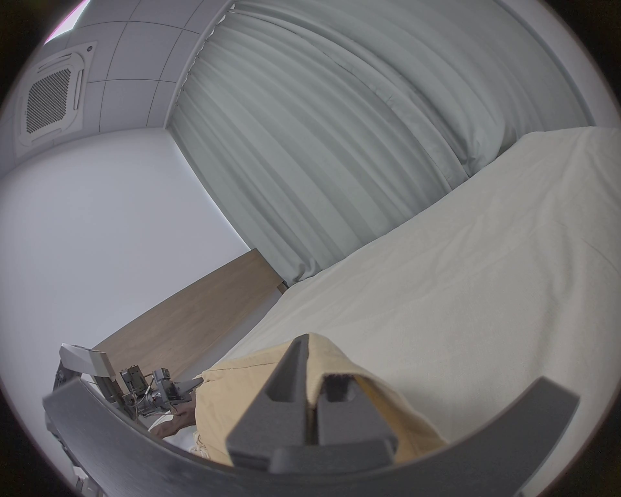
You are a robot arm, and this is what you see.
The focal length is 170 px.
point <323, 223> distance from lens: 1.084 metres
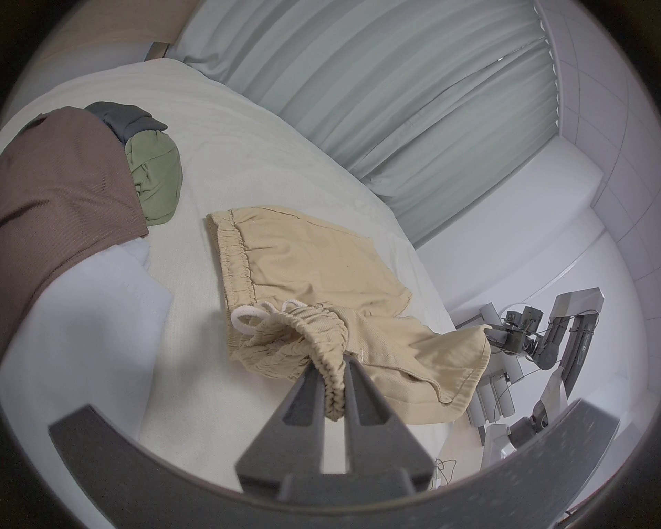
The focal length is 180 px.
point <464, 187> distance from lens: 1.473 metres
